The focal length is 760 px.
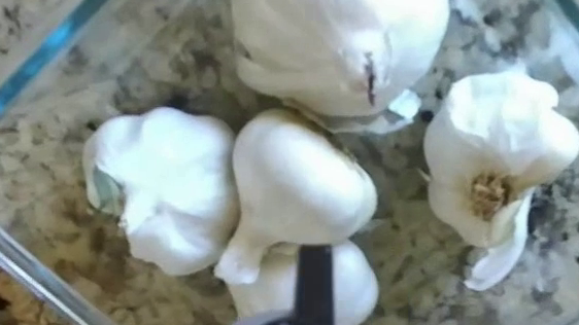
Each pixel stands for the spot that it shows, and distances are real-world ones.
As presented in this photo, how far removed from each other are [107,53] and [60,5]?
2.0 centimetres

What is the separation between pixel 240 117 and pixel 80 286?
90 millimetres

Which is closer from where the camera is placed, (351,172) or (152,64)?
(351,172)

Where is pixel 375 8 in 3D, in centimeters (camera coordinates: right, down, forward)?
(2.3, -4.1, 20.4)

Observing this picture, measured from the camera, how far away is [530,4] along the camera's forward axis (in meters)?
0.247

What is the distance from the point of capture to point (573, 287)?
278mm

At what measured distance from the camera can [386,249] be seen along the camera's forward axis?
10.82 inches

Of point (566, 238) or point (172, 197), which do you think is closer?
point (172, 197)

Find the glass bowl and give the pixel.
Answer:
(60,36)

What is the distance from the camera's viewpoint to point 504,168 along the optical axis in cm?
21.7

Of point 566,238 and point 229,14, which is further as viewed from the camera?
point 566,238

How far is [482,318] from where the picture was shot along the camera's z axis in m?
0.283

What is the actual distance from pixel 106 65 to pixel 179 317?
9.7 cm

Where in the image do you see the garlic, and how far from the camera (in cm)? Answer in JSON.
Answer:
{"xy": [302, 169], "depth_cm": 22.2}

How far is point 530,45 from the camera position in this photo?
25.1 centimetres

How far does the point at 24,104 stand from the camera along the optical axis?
10.39 inches

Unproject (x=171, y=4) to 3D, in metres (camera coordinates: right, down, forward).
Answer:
(-0.037, -0.050, 0.252)

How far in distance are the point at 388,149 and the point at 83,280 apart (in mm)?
123

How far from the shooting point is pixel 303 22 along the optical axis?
209mm
